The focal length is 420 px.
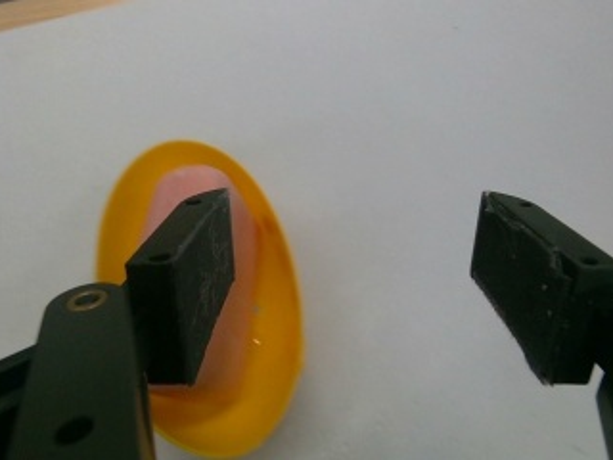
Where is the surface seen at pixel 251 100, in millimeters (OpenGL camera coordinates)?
(-36, 85, -276)

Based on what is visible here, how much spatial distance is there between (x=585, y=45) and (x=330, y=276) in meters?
0.288

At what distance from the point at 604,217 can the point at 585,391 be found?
10.9cm

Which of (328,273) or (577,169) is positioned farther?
(577,169)

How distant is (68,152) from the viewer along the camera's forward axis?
0.248 m

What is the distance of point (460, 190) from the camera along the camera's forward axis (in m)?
0.249

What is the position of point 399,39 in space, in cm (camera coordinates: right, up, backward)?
(7.1, 14.5, -31.3)

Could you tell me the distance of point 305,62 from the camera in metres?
0.295

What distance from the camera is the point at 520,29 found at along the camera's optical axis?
1.064 ft

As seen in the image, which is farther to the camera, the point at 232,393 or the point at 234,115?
the point at 234,115

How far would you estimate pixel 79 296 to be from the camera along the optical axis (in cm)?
7.6

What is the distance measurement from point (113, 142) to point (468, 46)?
0.262 m

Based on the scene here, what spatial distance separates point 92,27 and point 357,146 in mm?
207

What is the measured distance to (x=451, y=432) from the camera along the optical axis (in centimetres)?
18.5

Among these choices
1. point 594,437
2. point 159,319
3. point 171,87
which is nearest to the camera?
point 159,319

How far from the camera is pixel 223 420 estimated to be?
148mm

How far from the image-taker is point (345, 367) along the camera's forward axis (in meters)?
0.198

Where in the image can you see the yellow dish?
(280, 288)
